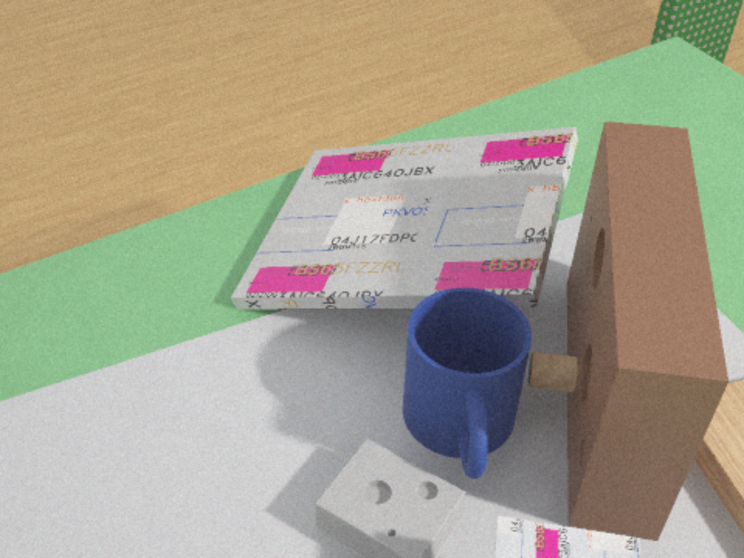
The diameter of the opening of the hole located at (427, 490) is 12 mm.
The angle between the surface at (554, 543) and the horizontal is 0°.
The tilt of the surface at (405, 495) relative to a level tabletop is 0°.
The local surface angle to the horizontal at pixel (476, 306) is 90°.
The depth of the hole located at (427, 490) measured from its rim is 5 mm.
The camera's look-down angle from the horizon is 44°.
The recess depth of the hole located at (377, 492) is 5 mm.
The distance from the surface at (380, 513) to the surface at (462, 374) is 88 mm.
